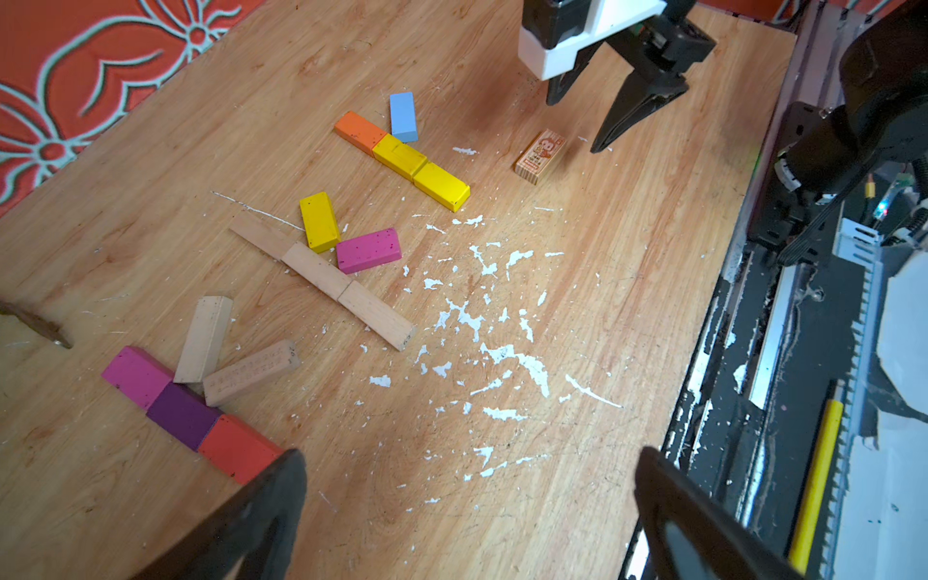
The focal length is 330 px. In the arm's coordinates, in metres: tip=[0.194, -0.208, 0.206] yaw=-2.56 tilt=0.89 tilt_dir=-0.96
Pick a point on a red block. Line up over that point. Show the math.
Red block: at (236, 447)
Spot straight below the gripper: (478, 446)
Offset right in the picture ≈ -0.196 m
Offset up in the picture ≈ 0.000 m
Picture right, in the arm's axes = (cos(yaw), sin(yaw)) = (cos(-2.56), sin(-2.56)) = (-0.836, -0.549)
Picture up, in the arm's axes = (-sin(yaw), cos(yaw)) = (0.549, -0.836)
Move = offset right × picture right + offset up × picture up = -0.196 × (-0.836, -0.549) + 0.000 × (0.549, -0.836) = (0.164, 0.108) m
New position = tip + move = (0.194, -0.208) + (0.164, 0.108) = (0.358, -0.100) m
Distance to move = √(0.164² + 0.108²) = 0.196 m
Lined up already (within 0.02 m)? 0.196 ≥ 0.02, so no
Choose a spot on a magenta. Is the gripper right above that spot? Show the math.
Magenta: at (136, 374)
Spot straight below the gripper: (478, 446)
Offset right in the picture ≈ -0.303 m
Offset up in the picture ≈ 0.054 m
Picture right, in the arm's axes = (cos(yaw), sin(yaw)) = (cos(-2.56), sin(-2.56)) = (-0.836, -0.549)
Picture up, in the arm's axes = (-sin(yaw), cos(yaw)) = (0.549, -0.836)
Move = offset right × picture right + offset up × picture up = -0.303 × (-0.836, -0.549) + 0.054 × (0.549, -0.836) = (0.283, 0.121) m
New position = tip + move = (0.194, -0.208) + (0.283, 0.121) = (0.477, -0.087) m
Distance to move = √(0.283² + 0.121²) = 0.308 m
Lined up (within 0.02 m)? 0.308 ≥ 0.02, so no
